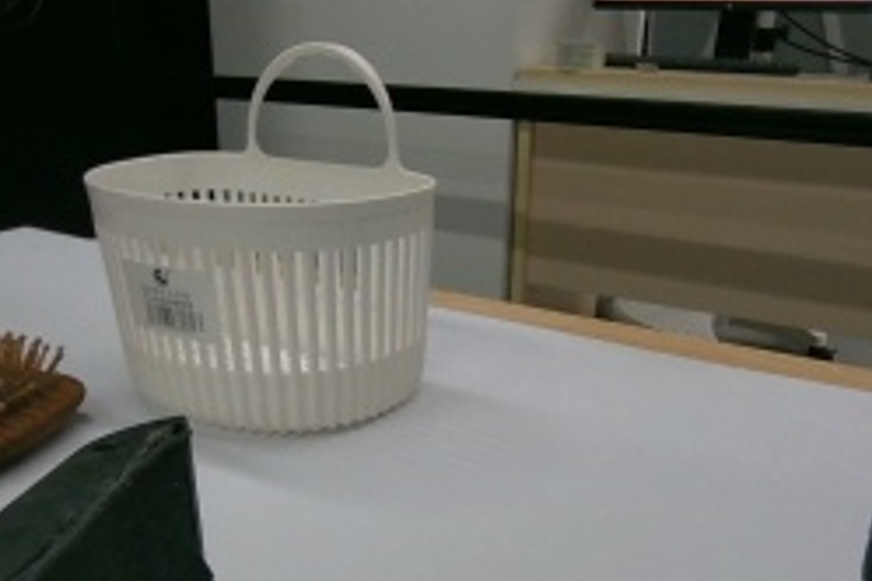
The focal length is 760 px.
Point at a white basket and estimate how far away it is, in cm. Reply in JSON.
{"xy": [267, 250], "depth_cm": 29.3}
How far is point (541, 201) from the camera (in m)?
1.519
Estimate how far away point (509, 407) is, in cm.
36.3
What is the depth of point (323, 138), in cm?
164.5
